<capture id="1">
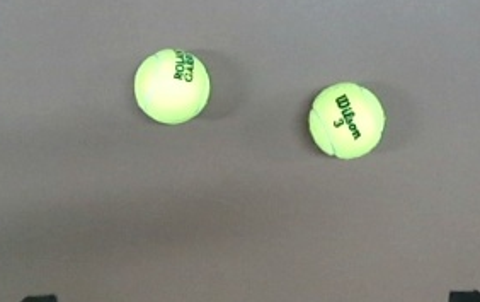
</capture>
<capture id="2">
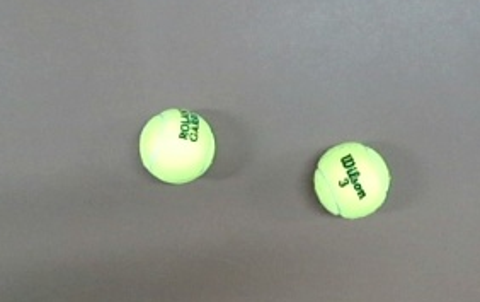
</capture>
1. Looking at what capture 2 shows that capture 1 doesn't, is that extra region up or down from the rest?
Up.
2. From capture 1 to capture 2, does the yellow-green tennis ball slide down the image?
Yes.
